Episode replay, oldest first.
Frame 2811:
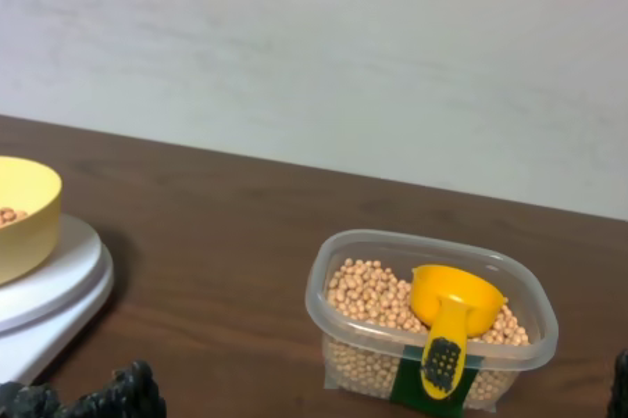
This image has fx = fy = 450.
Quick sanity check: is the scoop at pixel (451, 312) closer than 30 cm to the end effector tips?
yes
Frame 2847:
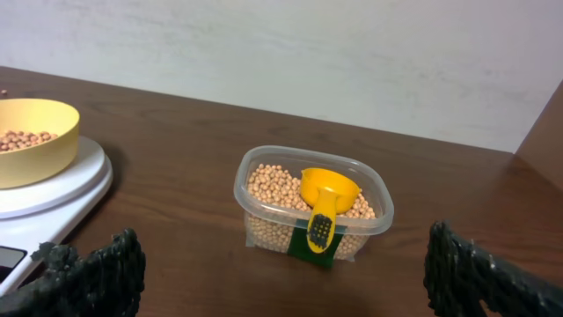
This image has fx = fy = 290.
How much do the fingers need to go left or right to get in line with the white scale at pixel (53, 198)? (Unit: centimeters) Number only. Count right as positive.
-21.4
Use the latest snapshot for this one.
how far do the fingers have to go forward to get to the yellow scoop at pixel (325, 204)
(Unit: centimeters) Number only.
15.5
